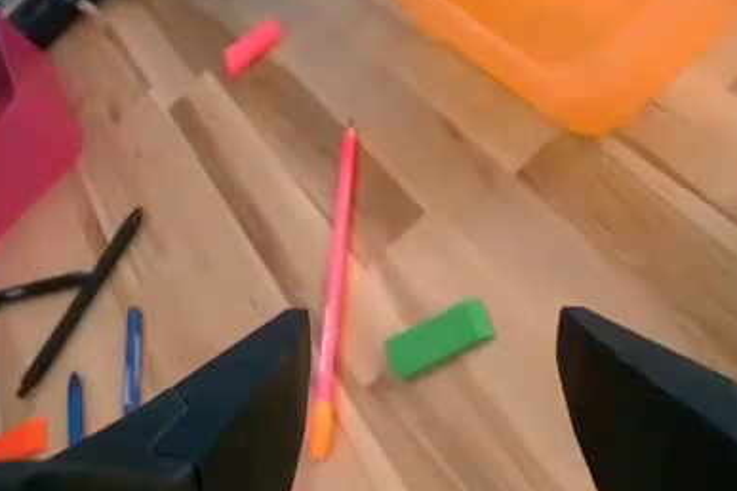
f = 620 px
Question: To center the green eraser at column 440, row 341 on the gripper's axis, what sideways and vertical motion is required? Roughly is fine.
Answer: Go 1 cm right and 9 cm down.

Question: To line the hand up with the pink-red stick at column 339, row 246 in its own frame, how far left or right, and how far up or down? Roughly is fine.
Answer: Shift 4 cm left and 7 cm down.

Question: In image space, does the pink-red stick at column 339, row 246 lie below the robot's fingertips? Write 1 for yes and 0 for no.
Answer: 0.

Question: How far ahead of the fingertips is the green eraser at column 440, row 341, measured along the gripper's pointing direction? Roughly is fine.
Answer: 15 cm ahead.

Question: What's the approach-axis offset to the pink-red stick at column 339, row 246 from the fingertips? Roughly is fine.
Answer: 21 cm.

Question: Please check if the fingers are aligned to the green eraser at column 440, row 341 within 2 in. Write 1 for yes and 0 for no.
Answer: 0

